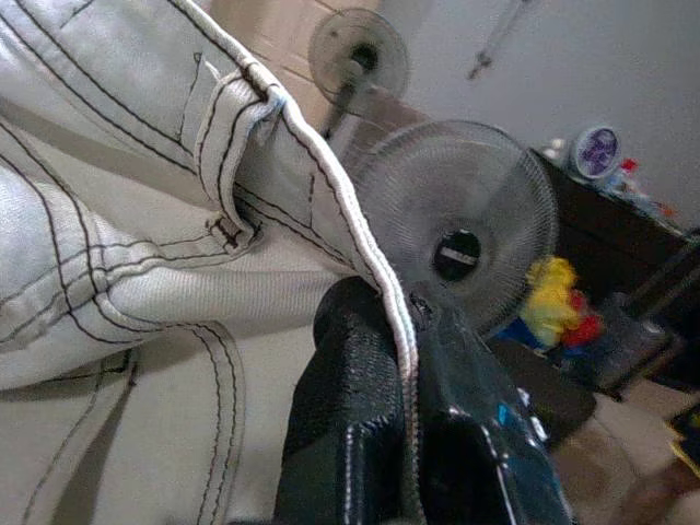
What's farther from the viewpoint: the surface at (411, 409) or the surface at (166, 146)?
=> surface at (166, 146)
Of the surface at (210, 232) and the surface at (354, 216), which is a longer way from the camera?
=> surface at (210, 232)
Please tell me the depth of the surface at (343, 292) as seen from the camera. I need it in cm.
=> 7.3
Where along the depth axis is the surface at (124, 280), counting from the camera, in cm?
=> 10.9
